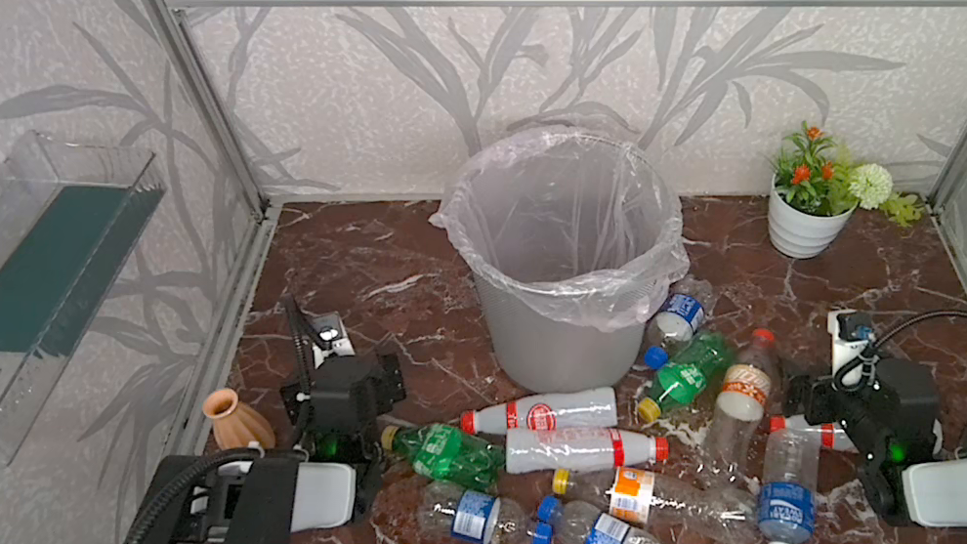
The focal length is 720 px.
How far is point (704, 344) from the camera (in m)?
0.994
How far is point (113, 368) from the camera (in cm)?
90.3
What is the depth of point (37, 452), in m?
0.772
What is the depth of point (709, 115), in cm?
115.1
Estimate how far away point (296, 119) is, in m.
1.140
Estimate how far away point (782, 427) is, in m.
0.939
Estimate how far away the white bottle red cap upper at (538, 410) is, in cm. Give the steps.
Physical span: about 20.6 cm
Edge pixels: (460, 415), (617, 406)
Apparent span = sqrt((617 - 460)^2 + (415 - 406)^2) = 157 px
Depth = focal length * physical span / apparent span = 720 * 20.6 / 157 = 94.5 cm
